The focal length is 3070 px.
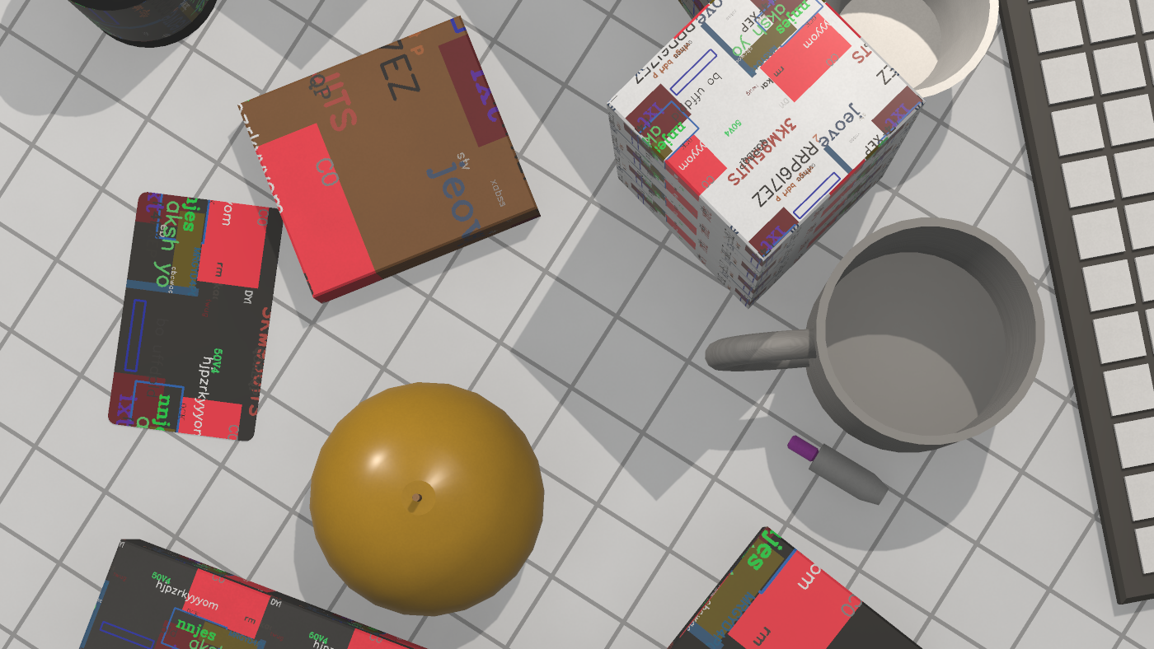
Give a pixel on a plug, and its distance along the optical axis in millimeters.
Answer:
(841, 471), 1101 millimeters

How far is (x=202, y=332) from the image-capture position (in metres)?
1.122

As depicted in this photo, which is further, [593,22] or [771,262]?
[593,22]

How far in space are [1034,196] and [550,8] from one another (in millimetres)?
189

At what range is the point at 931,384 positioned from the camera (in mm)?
1109

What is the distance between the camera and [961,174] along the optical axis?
1.118m

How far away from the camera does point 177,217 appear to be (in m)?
1.125

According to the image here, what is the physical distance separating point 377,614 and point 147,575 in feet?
0.288

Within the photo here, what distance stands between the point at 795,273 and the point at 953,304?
5.8cm

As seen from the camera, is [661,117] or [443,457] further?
[443,457]

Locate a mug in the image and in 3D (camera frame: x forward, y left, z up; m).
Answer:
[912,337], at (1.110, -0.121, -0.005)

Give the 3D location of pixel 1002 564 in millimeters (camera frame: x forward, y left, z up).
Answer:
(1108, -154, -87)

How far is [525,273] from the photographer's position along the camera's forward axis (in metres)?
1.121

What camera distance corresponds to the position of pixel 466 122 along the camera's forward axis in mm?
1096

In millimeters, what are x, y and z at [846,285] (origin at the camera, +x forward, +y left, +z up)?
(1113, -98, 14)

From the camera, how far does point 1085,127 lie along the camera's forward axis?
3.612 ft

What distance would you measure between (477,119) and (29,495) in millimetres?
215

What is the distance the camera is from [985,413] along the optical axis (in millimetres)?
1082

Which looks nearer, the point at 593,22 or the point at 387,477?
the point at 387,477
